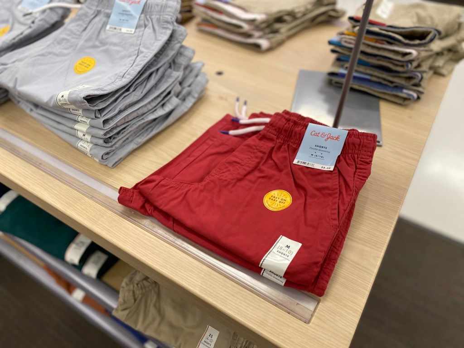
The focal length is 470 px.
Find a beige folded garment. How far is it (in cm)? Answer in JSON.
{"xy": [273, 36], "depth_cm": 108.8}
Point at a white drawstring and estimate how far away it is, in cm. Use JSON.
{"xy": [52, 6], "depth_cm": 93.4}
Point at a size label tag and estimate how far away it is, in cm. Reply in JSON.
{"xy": [321, 147], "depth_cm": 70.3}
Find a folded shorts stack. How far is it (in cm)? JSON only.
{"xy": [249, 194], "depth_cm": 67.7}
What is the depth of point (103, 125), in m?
0.73
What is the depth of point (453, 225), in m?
1.02
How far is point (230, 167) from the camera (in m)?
0.71
